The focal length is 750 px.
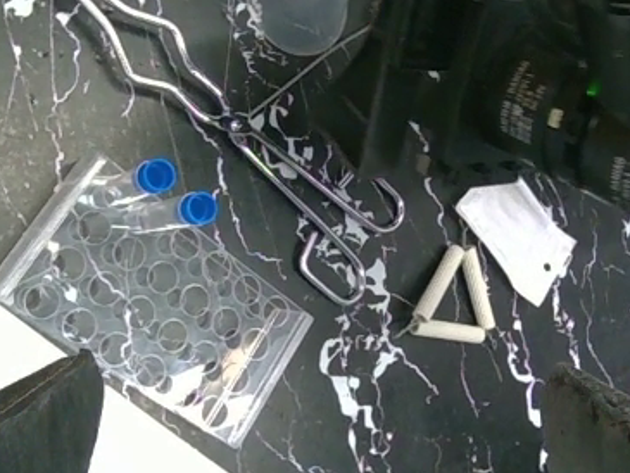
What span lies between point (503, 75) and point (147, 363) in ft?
0.670

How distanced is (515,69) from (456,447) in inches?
10.47

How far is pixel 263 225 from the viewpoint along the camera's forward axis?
15.75 inches

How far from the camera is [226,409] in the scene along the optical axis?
13.89 inches

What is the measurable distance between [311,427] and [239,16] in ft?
0.737

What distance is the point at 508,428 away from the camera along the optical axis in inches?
19.42

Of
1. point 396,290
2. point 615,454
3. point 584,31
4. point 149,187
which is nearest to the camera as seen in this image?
point 615,454

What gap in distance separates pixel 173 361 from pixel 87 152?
0.348 feet

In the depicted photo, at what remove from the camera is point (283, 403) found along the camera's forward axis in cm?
40.5

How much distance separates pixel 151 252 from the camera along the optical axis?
0.351 meters

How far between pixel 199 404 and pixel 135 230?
0.087 metres

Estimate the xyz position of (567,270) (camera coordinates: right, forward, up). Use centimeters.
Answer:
(17.9, 52.4, -2.4)

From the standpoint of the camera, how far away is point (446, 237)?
0.466 metres

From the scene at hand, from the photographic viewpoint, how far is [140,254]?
0.348 meters

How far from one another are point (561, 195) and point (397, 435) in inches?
8.15

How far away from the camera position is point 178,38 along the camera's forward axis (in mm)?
357

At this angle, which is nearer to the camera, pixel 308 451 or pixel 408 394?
pixel 308 451

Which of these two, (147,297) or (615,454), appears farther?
(147,297)

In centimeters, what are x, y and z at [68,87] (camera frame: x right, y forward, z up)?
(-11.3, 34.9, 6.8)

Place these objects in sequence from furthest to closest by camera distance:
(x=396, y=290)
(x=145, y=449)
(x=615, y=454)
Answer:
(x=396, y=290)
(x=145, y=449)
(x=615, y=454)

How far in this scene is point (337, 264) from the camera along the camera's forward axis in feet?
1.388

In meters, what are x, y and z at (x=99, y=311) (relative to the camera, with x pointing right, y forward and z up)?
(-0.099, 0.342, -0.035)

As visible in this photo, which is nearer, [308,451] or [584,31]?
[584,31]
